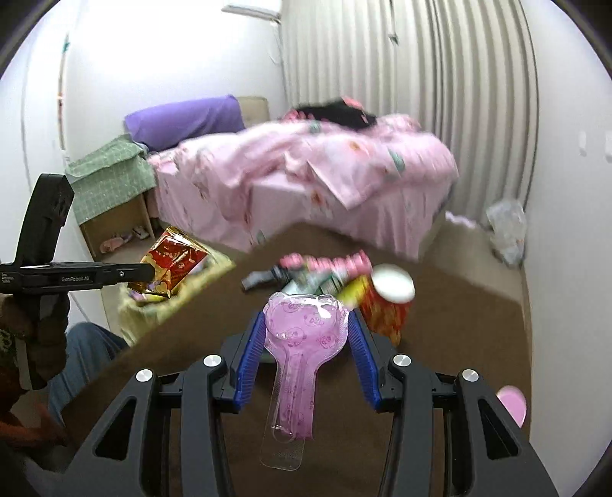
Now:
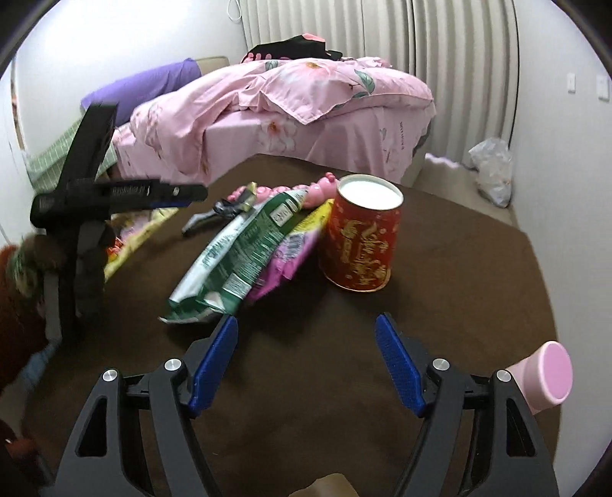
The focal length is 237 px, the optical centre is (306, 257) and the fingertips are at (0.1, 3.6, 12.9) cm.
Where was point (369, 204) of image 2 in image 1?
[393, 299]
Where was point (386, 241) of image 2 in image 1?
[400, 316]
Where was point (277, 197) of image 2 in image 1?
[324, 272]
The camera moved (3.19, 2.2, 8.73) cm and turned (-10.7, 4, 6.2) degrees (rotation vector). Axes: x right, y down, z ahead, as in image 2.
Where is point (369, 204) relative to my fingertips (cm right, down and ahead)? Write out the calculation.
In image 1: (393, 299)
Lens distortion: too large to triangulate
Depth ≈ 15.5 cm
Right of the camera ≈ 4.3 cm
Down from the camera ≈ -3.6 cm
From the fingertips = (right, down, depth) - fingertips = (4.3, -3.6, 15.5) - (0.1, 3.6, 12.9) = (4.2, -7.2, 2.6) cm
If I closed now, would that point be between the fingertips? no
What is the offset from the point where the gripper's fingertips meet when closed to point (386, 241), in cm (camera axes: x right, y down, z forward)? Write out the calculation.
In image 1: (400, 316)
Lens distortion: too large to triangulate
Depth ≈ 17.2 cm
Right of the camera ≈ 6.1 cm
Down from the camera ≈ -1.2 cm
From the fingertips = (right, down, depth) - fingertips = (6.1, -1.2, 17.2) - (0.1, 3.6, 12.9) = (6.0, -4.8, 4.3) cm
If I closed now, would that point be between the fingertips? no
